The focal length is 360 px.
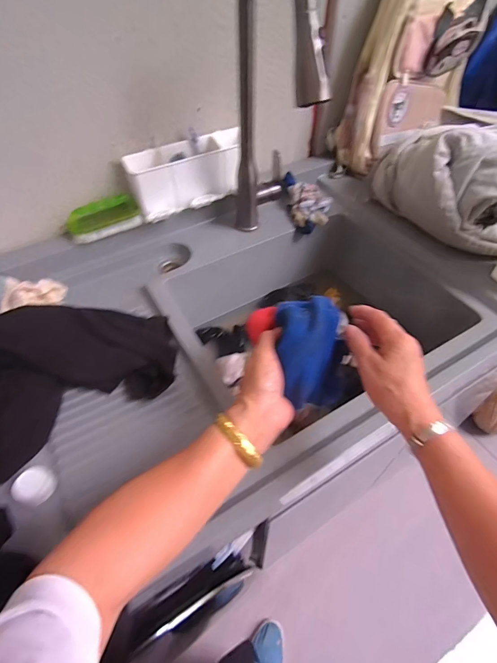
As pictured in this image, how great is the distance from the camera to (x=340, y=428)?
482mm

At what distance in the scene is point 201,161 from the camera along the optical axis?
69.9 centimetres

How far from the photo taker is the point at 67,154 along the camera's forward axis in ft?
2.246

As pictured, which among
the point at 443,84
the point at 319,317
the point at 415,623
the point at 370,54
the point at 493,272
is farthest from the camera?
the point at 415,623

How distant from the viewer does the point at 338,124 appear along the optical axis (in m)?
0.839

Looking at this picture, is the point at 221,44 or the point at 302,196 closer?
the point at 221,44

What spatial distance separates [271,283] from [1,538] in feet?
2.142

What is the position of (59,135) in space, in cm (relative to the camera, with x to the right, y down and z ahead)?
(-35.0, -36.2, 65.8)

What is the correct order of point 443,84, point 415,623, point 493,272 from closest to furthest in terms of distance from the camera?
1. point 493,272
2. point 443,84
3. point 415,623

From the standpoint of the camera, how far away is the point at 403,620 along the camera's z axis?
105.5 centimetres

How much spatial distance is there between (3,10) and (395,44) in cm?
69.5

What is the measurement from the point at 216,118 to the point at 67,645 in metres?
0.797

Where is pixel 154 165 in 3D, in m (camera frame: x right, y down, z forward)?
(-0.182, -0.321, 0.686)

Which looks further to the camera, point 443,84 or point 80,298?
point 443,84

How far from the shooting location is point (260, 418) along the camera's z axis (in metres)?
0.355

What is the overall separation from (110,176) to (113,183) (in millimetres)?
13

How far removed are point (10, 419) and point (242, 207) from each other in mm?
559

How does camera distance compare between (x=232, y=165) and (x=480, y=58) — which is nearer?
(x=232, y=165)

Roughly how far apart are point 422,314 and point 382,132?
0.446 meters

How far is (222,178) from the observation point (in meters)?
0.745

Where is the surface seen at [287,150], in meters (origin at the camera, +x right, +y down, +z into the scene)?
(0.092, -0.428, 0.841)

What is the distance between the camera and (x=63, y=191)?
2.363 feet

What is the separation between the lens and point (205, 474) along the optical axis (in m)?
0.329
